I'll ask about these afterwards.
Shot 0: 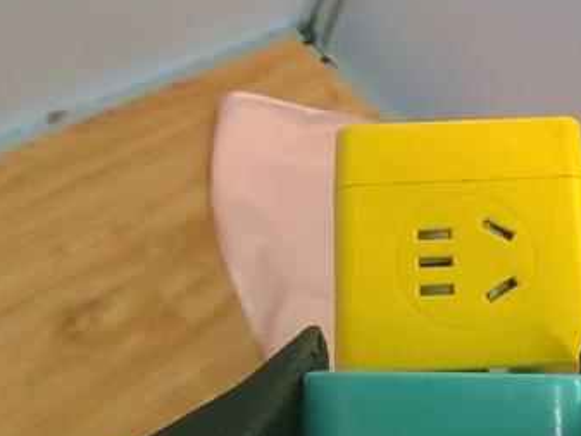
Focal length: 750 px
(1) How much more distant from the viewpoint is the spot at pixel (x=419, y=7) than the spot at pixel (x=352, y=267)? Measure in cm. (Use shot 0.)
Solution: 61.1
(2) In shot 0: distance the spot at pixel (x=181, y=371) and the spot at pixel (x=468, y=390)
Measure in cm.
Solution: 47.8
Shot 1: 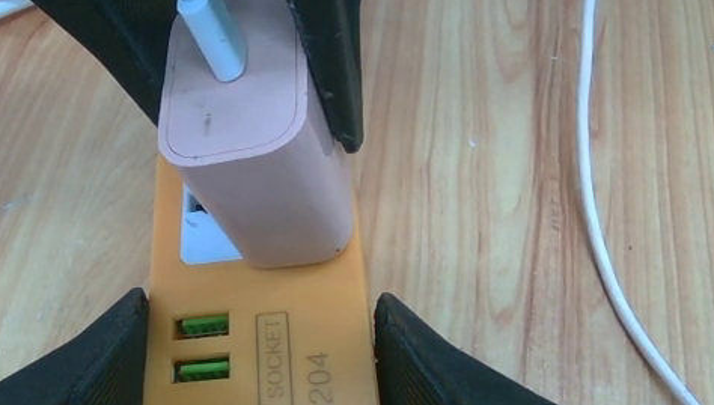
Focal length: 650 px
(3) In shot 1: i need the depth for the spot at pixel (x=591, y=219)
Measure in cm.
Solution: 17.4
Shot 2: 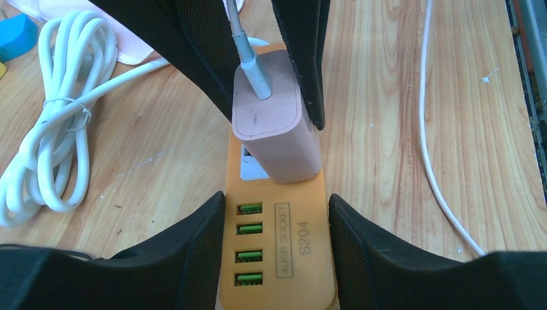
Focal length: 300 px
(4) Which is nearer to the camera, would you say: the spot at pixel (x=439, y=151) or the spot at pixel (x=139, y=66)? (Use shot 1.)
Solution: spot at pixel (x=139, y=66)
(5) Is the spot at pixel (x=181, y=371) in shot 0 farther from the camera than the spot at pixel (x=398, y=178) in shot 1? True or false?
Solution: true
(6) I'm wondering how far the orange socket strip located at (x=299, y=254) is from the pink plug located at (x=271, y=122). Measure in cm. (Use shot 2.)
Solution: 5.6
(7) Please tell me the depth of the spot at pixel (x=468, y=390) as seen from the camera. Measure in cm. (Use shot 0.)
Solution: 10.2
